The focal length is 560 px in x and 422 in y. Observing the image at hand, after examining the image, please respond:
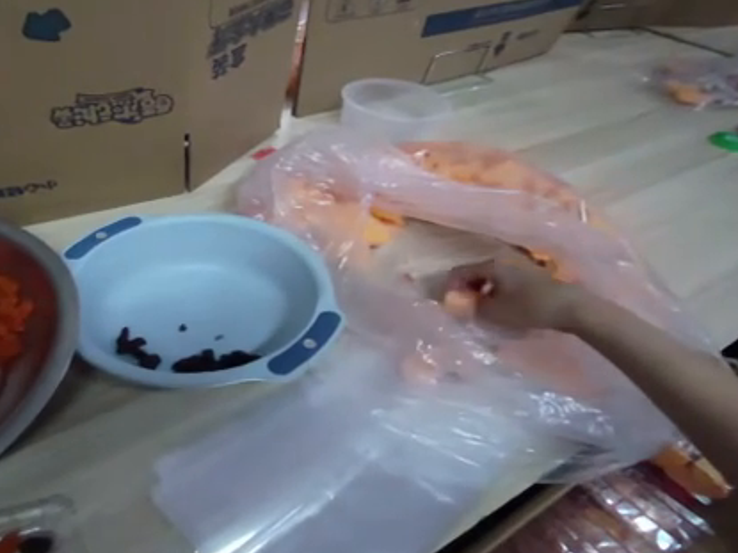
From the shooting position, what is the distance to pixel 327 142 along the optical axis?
0.526m

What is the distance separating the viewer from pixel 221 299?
525 mm

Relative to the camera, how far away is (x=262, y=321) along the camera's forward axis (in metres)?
0.525

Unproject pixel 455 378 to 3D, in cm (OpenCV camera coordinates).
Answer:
(6.6, 10.9, 50.2)

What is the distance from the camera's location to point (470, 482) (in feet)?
1.545

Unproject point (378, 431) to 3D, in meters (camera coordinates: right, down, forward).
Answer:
(0.003, 0.162, 0.479)

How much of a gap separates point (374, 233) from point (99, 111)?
34.1cm

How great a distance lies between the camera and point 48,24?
0.370 m

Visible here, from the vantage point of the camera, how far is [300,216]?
0.557 metres

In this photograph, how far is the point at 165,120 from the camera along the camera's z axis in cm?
52.5

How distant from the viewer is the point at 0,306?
0.443 m

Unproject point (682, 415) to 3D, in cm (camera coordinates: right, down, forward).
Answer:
(18.5, 10.9, 40.2)

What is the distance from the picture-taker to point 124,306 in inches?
19.60
